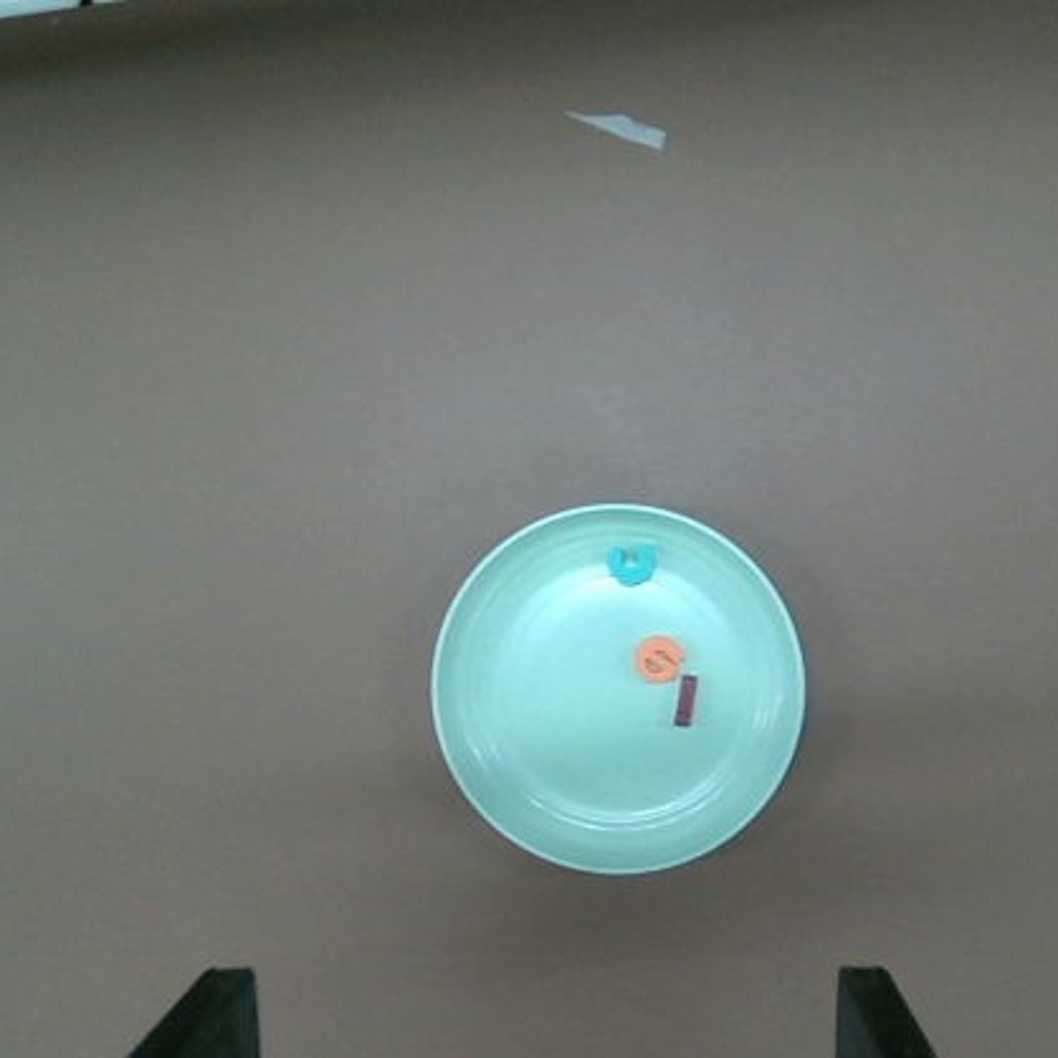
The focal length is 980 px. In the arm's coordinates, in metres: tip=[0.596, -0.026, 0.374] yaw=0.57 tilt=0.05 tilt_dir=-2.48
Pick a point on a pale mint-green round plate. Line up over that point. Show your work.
Pale mint-green round plate: at (568, 747)
Going straight down, the gripper lands at: (631, 668)
Error right in the image ≈ -0.035 m
Error up in the image ≈ -0.043 m
Image right, in the arm's axes = (cos(yaw), sin(yaw)) = (cos(0.57), sin(0.57)) = (0.842, 0.540)
Image up, in the arm's axes = (-sin(yaw), cos(yaw)) = (-0.540, 0.842)
Move = error right × image right + error up × image up = -0.035 × (0.842, 0.540) + (-0.043) × (-0.540, 0.842) = (-0.006, -0.055) m
New position = tip + move = (0.596, -0.026) + (-0.006, -0.055) = (0.590, -0.081) m
Length of the move = √((-0.006)² + (-0.055)²) = 0.055 m
Lined up to begin with (within 0.02 m)? 0.055 ≥ 0.02, so no
